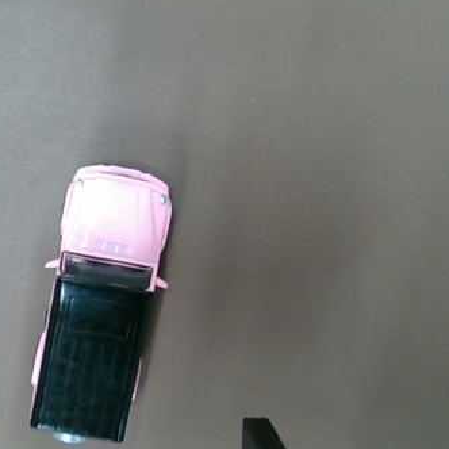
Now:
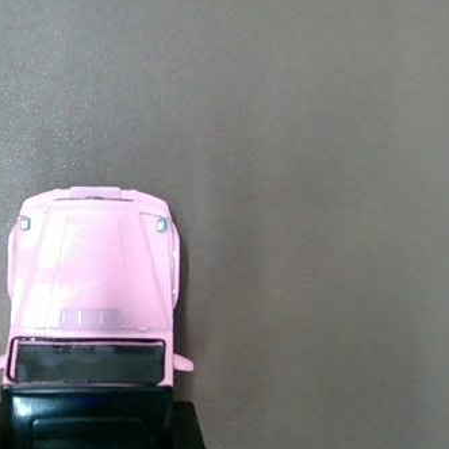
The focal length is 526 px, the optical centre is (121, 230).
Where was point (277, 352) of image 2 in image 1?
out of view
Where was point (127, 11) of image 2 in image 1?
out of view
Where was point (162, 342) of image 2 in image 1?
moved
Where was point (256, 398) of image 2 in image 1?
out of view
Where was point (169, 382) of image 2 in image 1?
moved
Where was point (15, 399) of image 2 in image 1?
moved
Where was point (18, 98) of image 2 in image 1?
out of view
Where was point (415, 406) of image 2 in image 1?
out of view
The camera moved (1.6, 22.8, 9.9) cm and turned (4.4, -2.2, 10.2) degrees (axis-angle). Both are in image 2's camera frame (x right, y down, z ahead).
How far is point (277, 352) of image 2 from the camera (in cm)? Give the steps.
Same point in image 1: out of view, so can't triangulate
Depth ≈ 17.5 cm
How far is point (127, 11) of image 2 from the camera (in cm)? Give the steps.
Same point in image 1: out of view, so can't triangulate
Depth ≈ 17.3 cm
